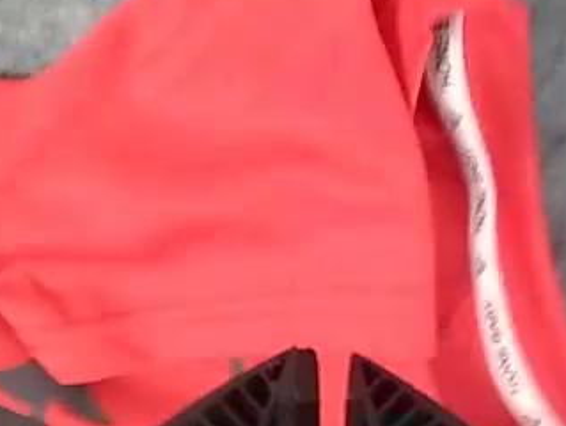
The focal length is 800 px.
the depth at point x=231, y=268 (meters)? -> 0.208 meters
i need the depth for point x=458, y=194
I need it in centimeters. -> 20.9 centimeters
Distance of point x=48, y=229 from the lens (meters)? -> 0.209 meters
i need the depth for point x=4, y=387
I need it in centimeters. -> 21.0 centimeters
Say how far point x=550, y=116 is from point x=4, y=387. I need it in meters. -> 0.157 meters
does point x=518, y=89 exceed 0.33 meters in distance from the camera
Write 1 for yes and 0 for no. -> 0
